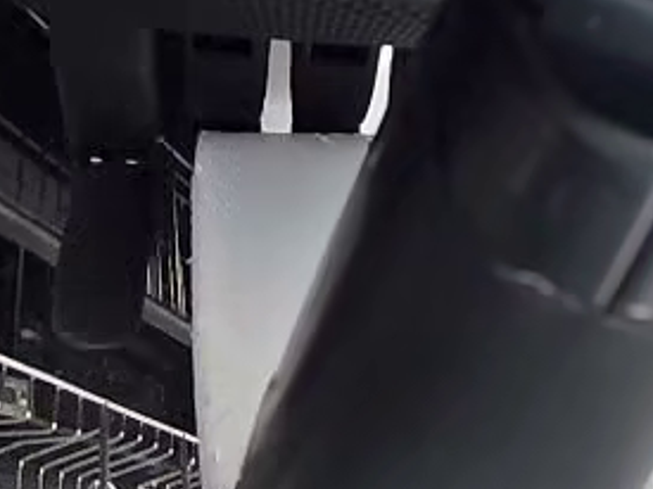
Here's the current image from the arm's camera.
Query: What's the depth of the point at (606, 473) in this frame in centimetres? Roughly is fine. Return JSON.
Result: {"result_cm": 6}
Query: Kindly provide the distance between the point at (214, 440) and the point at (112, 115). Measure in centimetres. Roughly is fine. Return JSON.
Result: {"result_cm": 6}
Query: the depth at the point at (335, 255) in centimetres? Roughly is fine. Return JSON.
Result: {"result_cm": 7}
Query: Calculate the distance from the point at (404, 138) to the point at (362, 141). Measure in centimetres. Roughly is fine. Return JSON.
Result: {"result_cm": 7}
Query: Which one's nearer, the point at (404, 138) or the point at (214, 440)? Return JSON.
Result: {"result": "point at (404, 138)"}
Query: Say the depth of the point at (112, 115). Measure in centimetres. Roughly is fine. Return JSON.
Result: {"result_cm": 12}
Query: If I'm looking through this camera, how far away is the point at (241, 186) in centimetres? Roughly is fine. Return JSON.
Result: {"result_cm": 12}
